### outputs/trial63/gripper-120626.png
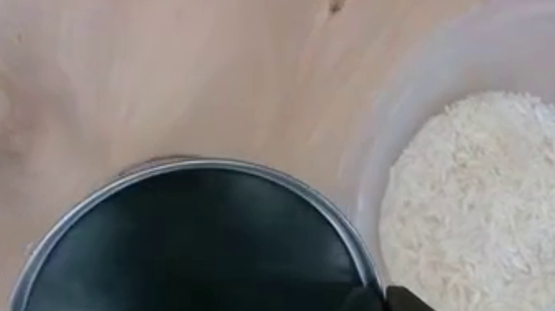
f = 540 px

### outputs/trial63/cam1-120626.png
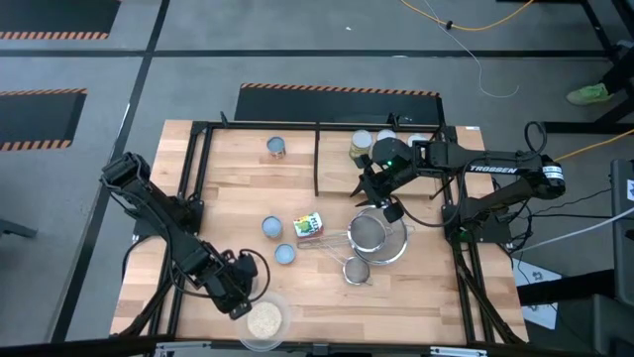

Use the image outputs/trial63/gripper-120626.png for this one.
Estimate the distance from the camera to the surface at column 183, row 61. 192 mm
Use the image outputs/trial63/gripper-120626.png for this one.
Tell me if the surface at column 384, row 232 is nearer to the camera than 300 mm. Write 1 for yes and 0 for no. 1
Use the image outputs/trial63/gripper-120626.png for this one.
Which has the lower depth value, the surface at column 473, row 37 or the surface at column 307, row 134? the surface at column 473, row 37
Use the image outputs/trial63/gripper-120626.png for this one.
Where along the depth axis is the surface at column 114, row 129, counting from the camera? 190 mm
